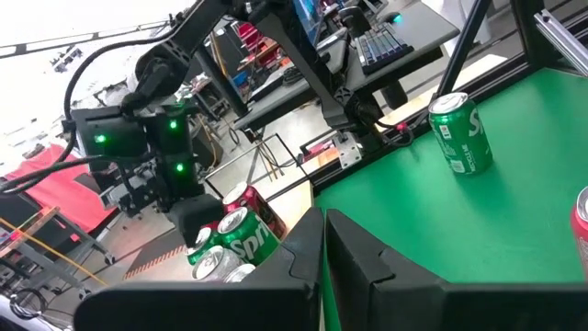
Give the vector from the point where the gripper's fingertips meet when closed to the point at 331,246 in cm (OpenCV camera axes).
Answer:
(0.0, 0.4, -2.1)

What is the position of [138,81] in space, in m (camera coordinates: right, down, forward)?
(-0.196, -0.108, 0.366)

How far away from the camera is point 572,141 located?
41.6 centimetres

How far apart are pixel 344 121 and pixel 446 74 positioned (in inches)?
8.75

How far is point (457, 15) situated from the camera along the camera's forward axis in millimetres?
2557

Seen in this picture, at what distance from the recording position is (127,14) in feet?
13.246

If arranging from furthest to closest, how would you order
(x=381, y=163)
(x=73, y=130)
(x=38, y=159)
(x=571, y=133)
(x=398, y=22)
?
(x=38, y=159)
(x=398, y=22)
(x=381, y=163)
(x=571, y=133)
(x=73, y=130)

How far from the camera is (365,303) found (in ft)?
0.204

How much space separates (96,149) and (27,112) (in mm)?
5805

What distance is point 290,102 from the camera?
1.041 m

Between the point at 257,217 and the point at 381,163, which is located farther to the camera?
the point at 381,163

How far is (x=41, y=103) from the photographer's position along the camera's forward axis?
463.7 centimetres

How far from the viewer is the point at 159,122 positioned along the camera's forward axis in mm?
375

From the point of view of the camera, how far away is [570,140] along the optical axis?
420 mm

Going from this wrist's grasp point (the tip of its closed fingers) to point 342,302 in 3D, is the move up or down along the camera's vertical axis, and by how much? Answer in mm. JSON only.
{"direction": "down", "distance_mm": 18}

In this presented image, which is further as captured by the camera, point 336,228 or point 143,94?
point 143,94

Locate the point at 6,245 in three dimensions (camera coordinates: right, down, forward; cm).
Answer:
(-305.0, 81.8, 310.5)

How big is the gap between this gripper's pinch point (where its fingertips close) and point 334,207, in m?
0.520

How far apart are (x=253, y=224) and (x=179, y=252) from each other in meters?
2.866

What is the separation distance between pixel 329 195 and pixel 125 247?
4.227 metres

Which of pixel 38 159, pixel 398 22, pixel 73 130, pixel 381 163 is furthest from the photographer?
pixel 38 159

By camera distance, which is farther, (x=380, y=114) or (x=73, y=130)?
(x=380, y=114)

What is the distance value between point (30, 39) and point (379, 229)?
13.106 feet

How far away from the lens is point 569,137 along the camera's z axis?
16.73 inches

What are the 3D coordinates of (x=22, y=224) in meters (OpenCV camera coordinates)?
(-3.278, 0.677, 3.520)

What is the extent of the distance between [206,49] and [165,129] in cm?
77.3

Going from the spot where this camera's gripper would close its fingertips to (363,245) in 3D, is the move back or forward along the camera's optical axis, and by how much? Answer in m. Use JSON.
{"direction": "back", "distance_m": 0.035}
